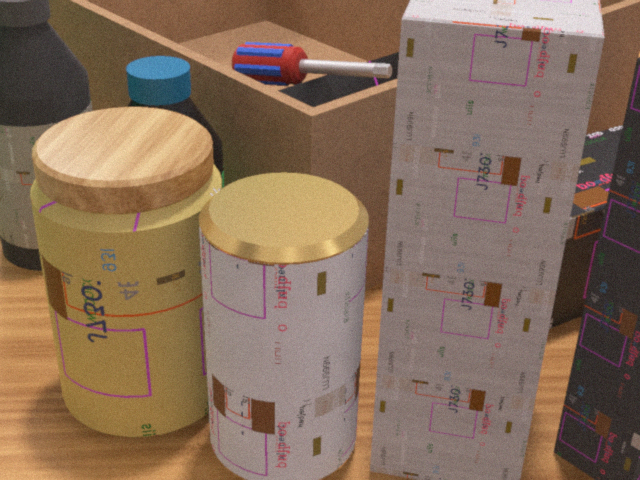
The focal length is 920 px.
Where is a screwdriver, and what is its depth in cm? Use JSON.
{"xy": [295, 65], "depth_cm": 63.1}
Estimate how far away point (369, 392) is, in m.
0.451
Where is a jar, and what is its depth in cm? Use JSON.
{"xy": [126, 265], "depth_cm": 36.5}
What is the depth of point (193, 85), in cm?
50.5
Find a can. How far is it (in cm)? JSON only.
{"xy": [283, 324], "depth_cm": 34.7}
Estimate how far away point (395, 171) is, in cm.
32.8
